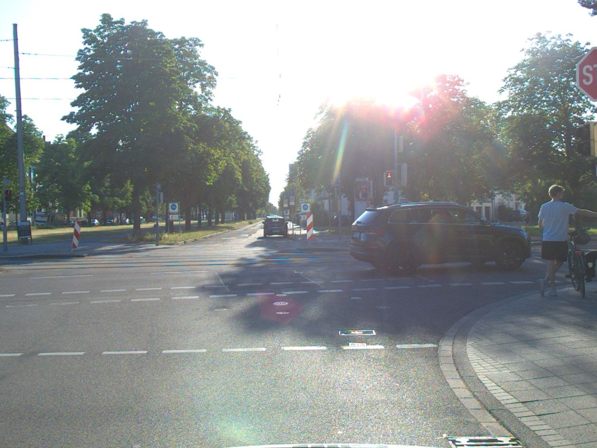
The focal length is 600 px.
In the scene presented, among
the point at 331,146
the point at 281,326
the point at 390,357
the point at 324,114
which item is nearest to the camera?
the point at 390,357

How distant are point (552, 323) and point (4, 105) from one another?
73933 millimetres

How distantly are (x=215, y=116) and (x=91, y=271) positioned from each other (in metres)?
31.6

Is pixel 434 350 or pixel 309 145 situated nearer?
pixel 434 350

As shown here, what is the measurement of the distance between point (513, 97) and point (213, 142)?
70.3ft

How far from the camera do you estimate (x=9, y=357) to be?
6.71 metres

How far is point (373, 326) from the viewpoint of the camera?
8288 millimetres

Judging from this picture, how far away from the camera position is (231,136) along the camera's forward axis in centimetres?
4865

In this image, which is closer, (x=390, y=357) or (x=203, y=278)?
(x=390, y=357)

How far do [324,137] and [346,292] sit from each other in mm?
35836

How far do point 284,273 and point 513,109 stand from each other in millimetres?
27091

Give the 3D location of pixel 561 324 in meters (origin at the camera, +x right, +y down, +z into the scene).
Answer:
(3.41, 1.24, 7.76)

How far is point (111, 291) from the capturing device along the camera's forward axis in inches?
490

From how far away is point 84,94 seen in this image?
128 ft

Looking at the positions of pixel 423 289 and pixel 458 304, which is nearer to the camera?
pixel 458 304

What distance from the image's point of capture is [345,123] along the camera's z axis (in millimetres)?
44947

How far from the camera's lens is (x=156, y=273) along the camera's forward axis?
15.5m

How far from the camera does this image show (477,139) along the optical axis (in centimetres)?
3424

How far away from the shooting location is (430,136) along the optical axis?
32.3m

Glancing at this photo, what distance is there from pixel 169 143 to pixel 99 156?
431 cm

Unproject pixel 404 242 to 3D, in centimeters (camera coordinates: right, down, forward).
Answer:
(253, 43, 1431)

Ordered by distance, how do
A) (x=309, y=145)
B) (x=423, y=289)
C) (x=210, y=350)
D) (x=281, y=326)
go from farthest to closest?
(x=309, y=145)
(x=423, y=289)
(x=281, y=326)
(x=210, y=350)

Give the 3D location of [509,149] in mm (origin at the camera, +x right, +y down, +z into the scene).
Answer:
(11401, -3869, 32420)
